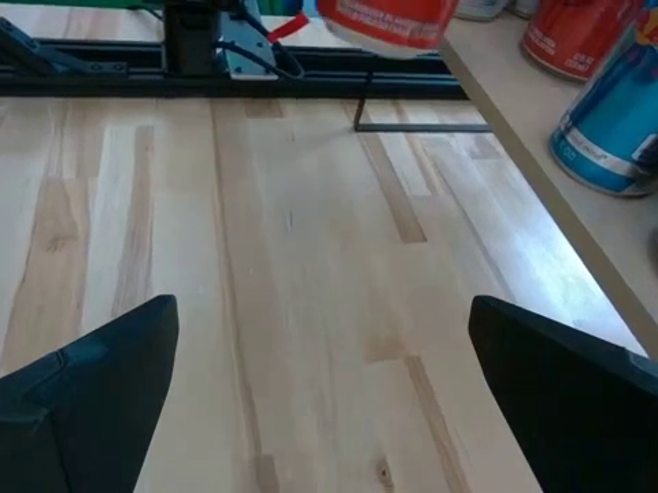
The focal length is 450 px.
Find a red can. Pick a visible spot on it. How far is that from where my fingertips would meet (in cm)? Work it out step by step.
Where the fingertips would meet: pixel (336, 316), depth: about 10.9 cm
Red can: pixel (392, 26), depth: about 20.0 cm
Forward = object depth - fingertip depth = 20.0 - 10.9 = 9.1 cm
Right of the fingertips: about 3.5 cm
Down from the fingertips: about -11.5 cm
Straight-line distance = sqrt(forward^2 + right^2 + down^2) = sqrt(9.1^2 + 3.5^2 + (-11.5)^2) = 15.1 cm
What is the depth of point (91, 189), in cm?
35.9
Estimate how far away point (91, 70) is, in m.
0.417
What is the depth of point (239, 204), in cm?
37.0
